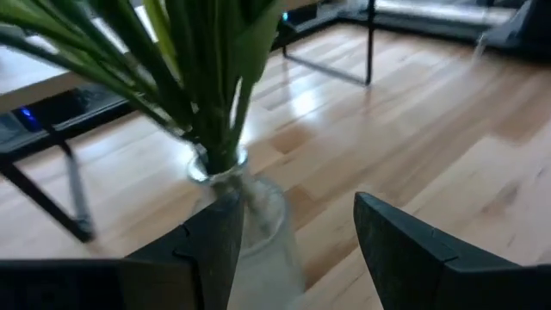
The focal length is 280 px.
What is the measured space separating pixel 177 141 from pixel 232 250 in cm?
31.4

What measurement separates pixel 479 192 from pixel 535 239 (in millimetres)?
51

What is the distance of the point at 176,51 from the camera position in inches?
3.55

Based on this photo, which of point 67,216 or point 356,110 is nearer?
point 67,216

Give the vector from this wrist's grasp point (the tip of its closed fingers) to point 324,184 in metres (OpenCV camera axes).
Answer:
(0.036, 0.008, 0.168)

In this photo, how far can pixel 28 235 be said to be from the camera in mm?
285

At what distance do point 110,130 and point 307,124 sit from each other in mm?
306

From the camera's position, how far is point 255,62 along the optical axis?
0.099m

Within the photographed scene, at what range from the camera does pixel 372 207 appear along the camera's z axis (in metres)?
0.088

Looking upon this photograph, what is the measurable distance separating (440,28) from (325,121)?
1.034ft

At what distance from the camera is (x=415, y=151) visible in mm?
293

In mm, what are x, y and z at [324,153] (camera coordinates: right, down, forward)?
(52, -4, 313)

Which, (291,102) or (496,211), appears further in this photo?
(291,102)

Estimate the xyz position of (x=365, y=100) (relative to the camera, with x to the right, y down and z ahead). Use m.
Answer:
(0.121, -0.079, 0.383)

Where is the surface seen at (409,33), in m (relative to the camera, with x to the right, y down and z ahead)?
(0.253, -0.238, 0.529)

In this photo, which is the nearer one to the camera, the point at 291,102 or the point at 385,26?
the point at 291,102

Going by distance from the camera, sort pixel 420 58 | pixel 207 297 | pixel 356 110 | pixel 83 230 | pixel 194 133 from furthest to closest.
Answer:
pixel 420 58 > pixel 356 110 > pixel 83 230 > pixel 194 133 > pixel 207 297

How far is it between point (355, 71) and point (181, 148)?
0.297 metres

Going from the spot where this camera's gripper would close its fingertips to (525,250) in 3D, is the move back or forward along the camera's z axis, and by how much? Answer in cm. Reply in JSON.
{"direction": "forward", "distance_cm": 9.0}

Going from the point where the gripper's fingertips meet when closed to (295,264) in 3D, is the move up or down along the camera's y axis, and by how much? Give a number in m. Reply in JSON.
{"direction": "down", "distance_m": 0.060}

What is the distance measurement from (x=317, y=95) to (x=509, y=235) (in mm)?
280

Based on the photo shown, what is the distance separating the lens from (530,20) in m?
0.383

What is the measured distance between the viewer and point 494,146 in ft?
0.921

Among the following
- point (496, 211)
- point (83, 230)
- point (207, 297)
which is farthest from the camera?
point (83, 230)

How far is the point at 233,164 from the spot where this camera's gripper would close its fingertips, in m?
0.035

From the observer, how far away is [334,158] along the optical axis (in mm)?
304

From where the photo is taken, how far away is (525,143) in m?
0.279
